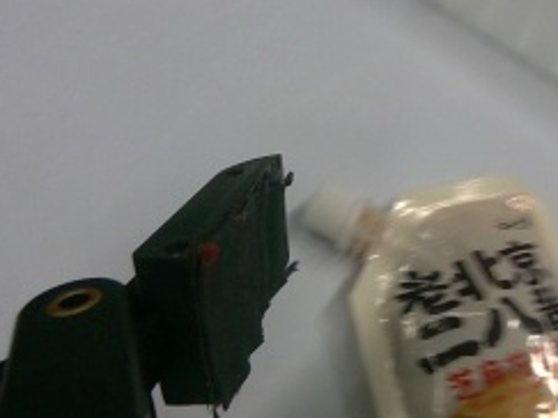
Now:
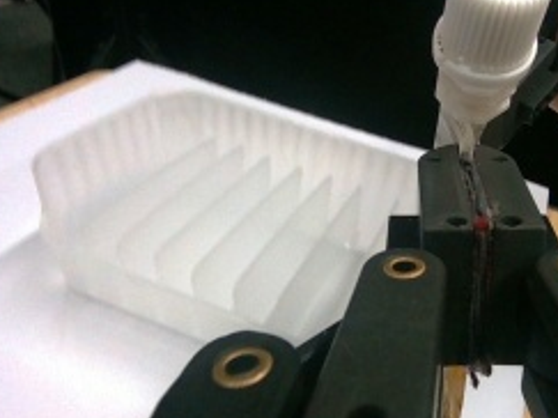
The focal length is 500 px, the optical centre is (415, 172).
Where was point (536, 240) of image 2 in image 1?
on the gripper
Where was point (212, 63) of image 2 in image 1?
out of view
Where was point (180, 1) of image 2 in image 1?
out of view
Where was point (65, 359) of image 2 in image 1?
[426, 54]
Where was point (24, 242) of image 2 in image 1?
out of view
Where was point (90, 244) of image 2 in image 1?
out of view
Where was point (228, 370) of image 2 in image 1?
on the gripper
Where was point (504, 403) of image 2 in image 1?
out of view
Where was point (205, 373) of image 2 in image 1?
on the gripper
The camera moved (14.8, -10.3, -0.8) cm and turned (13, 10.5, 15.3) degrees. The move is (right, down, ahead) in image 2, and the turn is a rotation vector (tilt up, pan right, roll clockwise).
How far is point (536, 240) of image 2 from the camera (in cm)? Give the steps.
Match in image 1: it moves with the camera, so can't triangulate
Depth by eye ≈ 7.5 cm
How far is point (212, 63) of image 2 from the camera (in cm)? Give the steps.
Match in image 1: out of view, so can't triangulate
Depth by eye ≈ 135.7 cm
